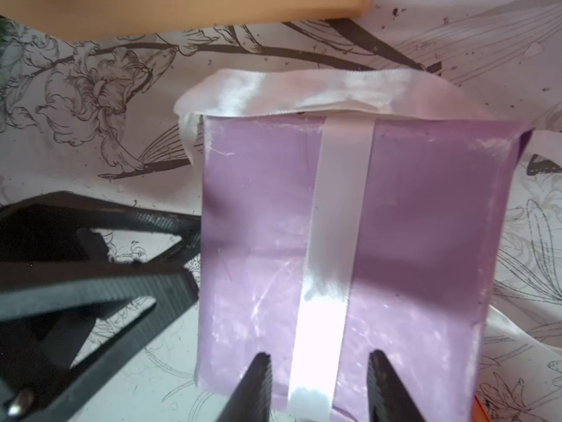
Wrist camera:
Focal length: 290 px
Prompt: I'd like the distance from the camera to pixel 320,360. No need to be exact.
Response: 13 cm

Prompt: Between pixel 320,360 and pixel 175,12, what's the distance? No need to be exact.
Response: 21 cm

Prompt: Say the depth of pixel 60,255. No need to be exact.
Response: 16 cm

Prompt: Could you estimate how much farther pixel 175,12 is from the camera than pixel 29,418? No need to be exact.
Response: 8 cm

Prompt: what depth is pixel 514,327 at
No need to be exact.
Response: 17 cm

